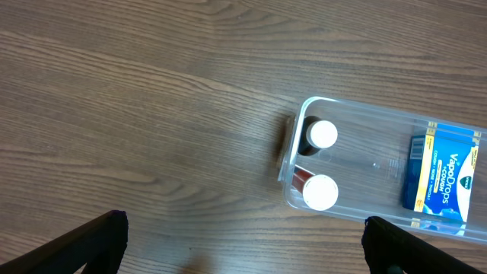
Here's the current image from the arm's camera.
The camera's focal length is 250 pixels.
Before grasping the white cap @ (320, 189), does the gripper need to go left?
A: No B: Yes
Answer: A
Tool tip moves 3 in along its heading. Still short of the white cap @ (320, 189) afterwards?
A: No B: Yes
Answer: B
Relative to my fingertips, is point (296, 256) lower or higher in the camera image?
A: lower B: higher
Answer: A
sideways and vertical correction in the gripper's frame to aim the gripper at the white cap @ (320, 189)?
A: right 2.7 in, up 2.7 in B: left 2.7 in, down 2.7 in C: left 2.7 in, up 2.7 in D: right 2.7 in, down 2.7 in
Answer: D
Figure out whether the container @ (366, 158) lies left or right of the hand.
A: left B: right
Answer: B
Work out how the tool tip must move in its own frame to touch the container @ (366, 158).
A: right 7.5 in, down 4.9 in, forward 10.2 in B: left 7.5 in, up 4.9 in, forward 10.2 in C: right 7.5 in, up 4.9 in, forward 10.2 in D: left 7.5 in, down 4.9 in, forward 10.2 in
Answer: A
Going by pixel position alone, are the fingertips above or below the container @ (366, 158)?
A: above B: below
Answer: B
